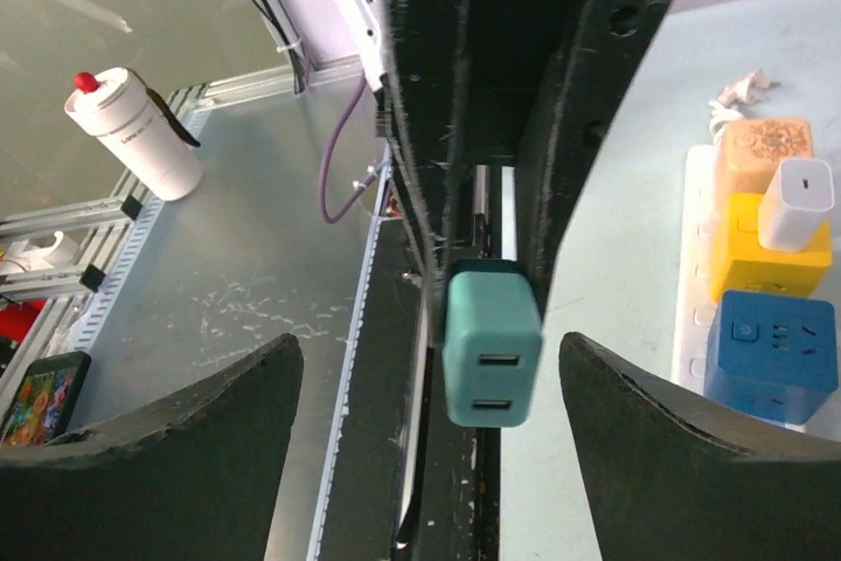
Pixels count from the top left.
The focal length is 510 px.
Is the straight-line distance between the gripper's fingertips and the white power strip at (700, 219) at most 0.9 m? Answer: yes
Picture-wise, does getting the teal plug to the white charger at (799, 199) require moving it down or up? Answer: up
To get the white power strip over to the teal plug, would it have to go right or left in the image? Answer: left
To get to the white power strip, which way along the depth axis does the white charger move, closer to the camera or farther from it? Answer: farther
Look at the teal plug: is the white charger to its left or its right in the photo? Answer: right
In camera depth, does carrying the white charger to the teal plug take it farther from the lens or closer to the lens? Answer: closer
